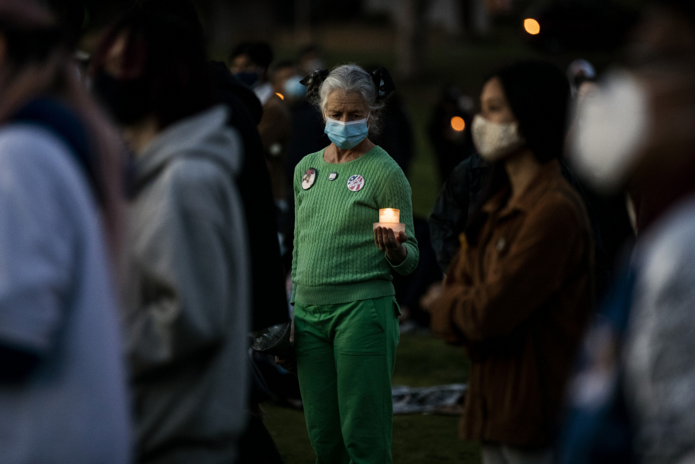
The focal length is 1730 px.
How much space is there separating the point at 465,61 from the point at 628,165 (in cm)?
7214

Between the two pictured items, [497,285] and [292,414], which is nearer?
[497,285]

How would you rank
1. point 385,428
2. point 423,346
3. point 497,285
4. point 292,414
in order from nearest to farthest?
point 497,285 → point 385,428 → point 292,414 → point 423,346

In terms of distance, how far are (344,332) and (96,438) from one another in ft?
15.1

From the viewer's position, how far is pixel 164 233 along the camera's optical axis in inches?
166

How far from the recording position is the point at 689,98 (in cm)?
361

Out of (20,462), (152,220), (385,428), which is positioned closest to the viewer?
(20,462)

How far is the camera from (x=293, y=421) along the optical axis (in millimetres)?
12758

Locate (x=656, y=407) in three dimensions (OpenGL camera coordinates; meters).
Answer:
(0.60, -0.34, -3.39)

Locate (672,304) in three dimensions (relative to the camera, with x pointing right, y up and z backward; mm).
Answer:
(630, -140, -3354)

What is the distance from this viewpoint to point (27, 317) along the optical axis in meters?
3.40

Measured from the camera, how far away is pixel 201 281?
434 centimetres

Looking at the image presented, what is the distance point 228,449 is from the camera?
4777mm

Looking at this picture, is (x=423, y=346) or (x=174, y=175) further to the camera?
(x=423, y=346)

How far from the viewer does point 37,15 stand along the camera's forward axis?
12.6ft

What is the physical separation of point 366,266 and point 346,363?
1.56 feet

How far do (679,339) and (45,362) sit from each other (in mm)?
1259

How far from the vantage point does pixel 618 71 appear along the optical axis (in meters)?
4.07

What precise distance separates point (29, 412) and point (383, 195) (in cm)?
493

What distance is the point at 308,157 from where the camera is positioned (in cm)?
904

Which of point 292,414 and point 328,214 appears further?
point 292,414

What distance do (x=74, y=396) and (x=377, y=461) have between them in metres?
4.68

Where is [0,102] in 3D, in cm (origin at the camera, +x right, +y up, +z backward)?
(-75, 28, -372)
